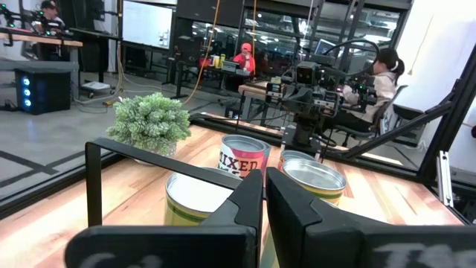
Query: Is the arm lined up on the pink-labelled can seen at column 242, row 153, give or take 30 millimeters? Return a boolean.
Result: false
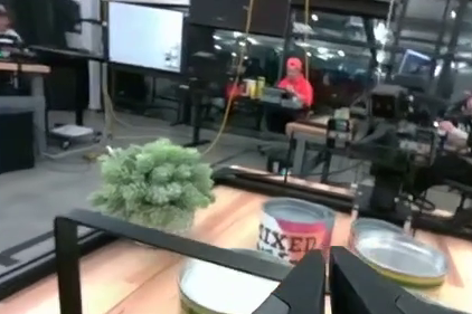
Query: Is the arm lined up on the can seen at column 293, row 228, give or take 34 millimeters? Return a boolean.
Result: false
